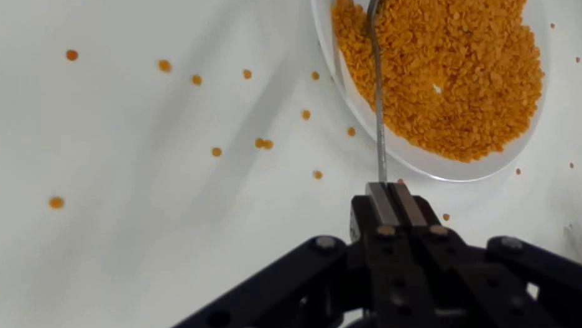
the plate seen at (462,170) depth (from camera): 23.6 centimeters
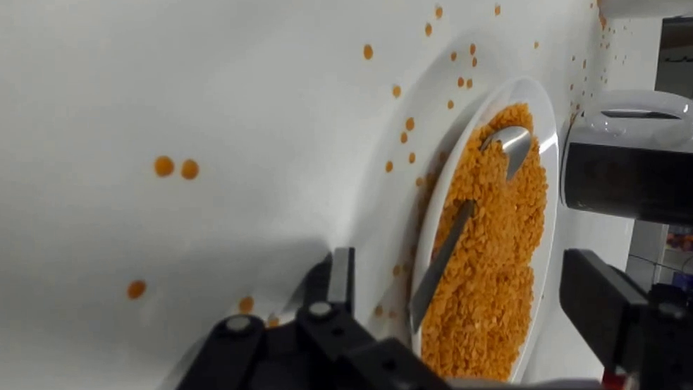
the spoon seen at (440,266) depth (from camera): 18.1 centimeters
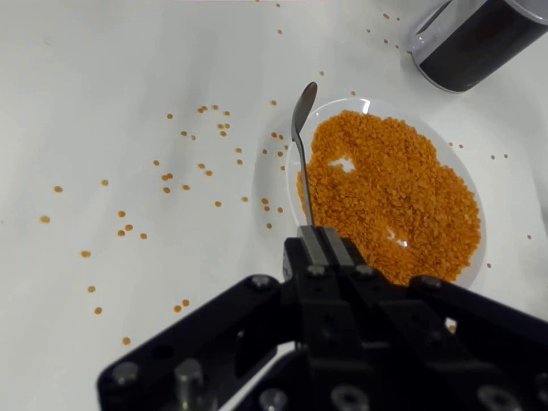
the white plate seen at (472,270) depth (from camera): 33.2 centimeters
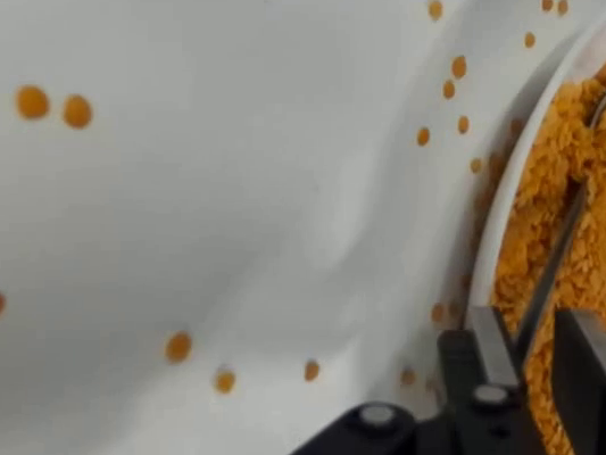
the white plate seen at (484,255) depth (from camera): 17.8 centimeters
